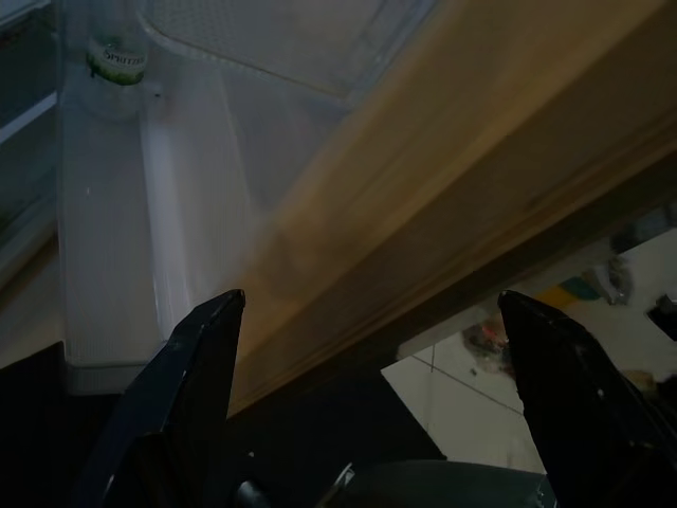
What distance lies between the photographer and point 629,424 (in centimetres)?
6.5

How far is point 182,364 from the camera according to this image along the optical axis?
0.245ft

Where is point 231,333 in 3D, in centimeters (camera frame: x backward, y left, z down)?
(-9.3, 2.4, 1.7)

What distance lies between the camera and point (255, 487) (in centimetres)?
67.5

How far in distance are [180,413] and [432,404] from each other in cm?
94.2

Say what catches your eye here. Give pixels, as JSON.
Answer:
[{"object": "white door shelf", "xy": [107, 242]}]

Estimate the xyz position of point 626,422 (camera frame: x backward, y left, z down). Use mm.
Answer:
(-66, -45, 26)

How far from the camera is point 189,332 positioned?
0.08 meters

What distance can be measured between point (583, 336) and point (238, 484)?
0.71 m

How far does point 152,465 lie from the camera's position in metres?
0.06

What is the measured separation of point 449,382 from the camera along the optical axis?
3.111ft

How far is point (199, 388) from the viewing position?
2.84 inches

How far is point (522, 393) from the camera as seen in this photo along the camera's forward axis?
0.339 ft
